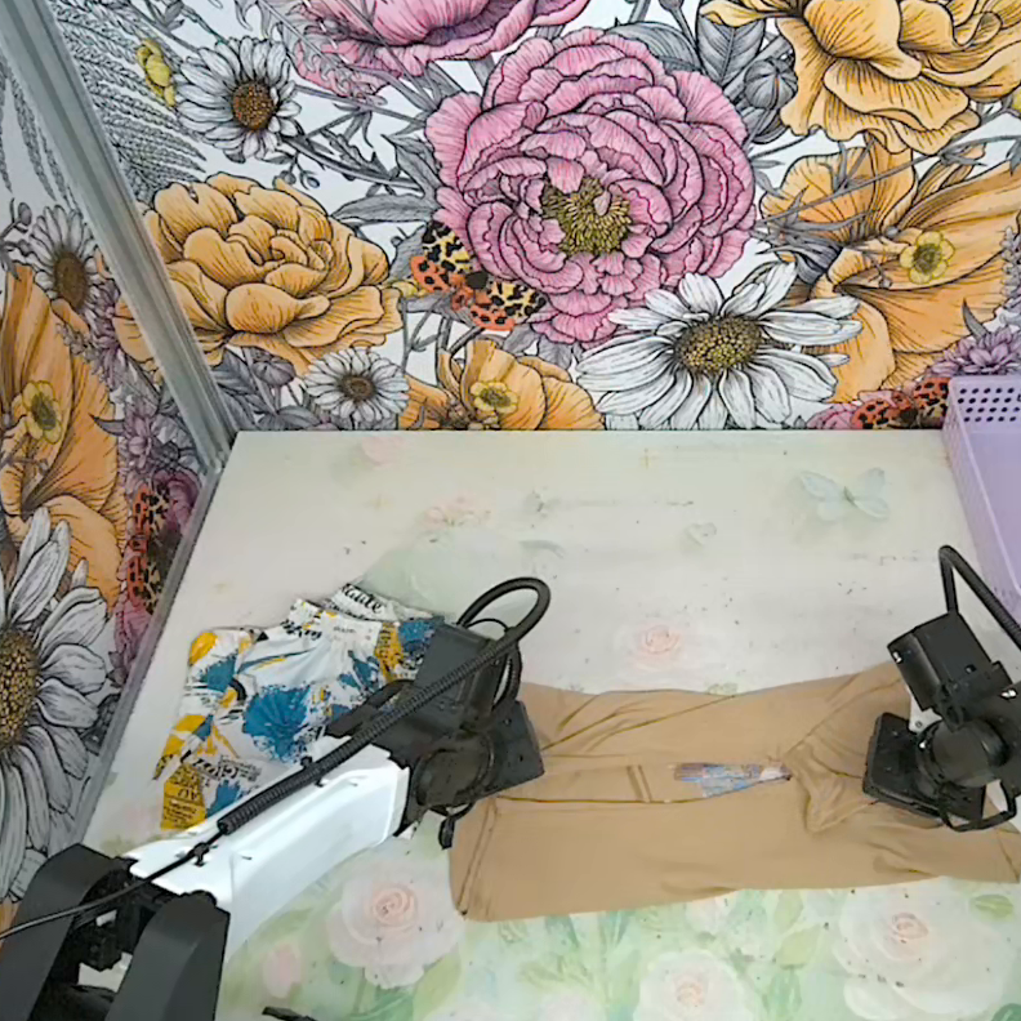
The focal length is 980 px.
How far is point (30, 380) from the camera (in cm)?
89.7
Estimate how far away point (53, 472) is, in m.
0.934
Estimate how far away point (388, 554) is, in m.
1.126
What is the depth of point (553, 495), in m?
1.184
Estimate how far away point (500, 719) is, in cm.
82.2
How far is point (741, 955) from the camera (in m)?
0.843
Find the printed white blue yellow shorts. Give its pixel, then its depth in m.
(258, 707), 0.960 m
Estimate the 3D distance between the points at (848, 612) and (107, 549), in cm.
79.7
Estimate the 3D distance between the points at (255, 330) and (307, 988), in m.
0.723
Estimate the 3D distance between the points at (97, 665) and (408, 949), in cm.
45.2
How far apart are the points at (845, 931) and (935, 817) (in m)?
0.139
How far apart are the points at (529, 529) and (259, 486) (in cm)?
33.6
